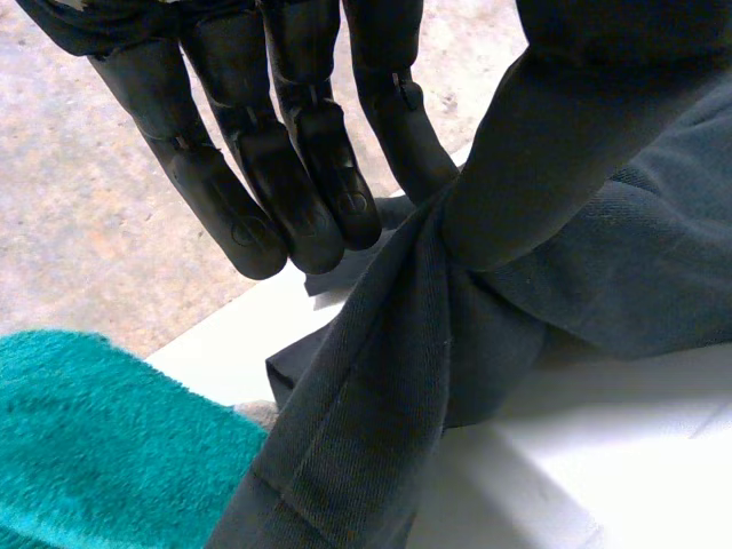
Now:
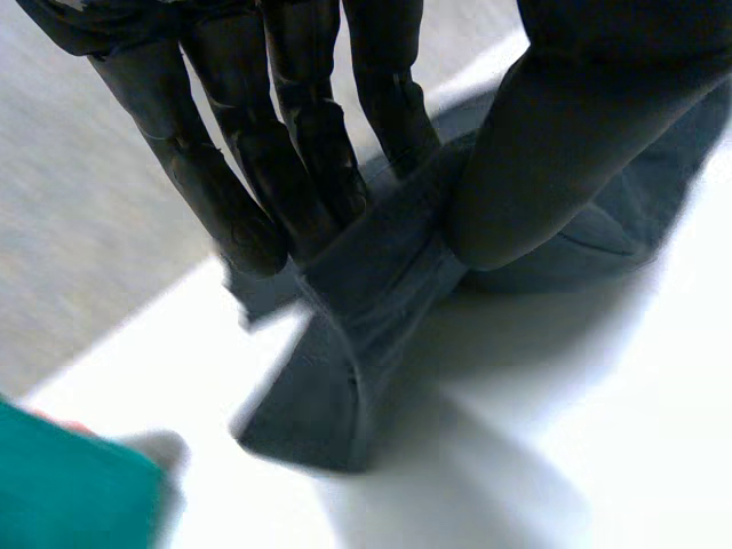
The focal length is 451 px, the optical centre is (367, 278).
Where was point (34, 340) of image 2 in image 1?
[120, 324]
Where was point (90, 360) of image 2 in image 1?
[171, 348]
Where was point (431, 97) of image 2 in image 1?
hidden
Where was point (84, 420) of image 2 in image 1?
hidden
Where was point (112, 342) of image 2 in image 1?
[193, 331]
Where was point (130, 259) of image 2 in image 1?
[215, 250]
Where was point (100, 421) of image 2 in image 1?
hidden
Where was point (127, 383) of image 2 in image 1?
[211, 366]
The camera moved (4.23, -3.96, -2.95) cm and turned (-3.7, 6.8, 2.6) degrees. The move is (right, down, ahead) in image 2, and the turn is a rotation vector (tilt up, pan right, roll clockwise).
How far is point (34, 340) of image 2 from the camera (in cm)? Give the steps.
Same point in image 1: (120, 324)
Lens distortion: small
With the camera's turn undone = (120, 324) rotated by (3.7, -6.8, -2.6) degrees = (49, 310)
Shift in y = 310 - 340 = -30 px
Pixels from centre = 310 - 278 = 32 px
Depth = (focal length * move down - pixels from centre * move ahead) / shift = (451 * (-3.96) - 32 * (-2.95)) / (-30) = (-1785.96 - (-94.4)) / (-30) = -1691.56 / (-30) = 56.4 cm
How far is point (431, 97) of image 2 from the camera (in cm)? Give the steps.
Same point in image 1: hidden, so can't triangulate
Estimated depth ≈ 74.2 cm
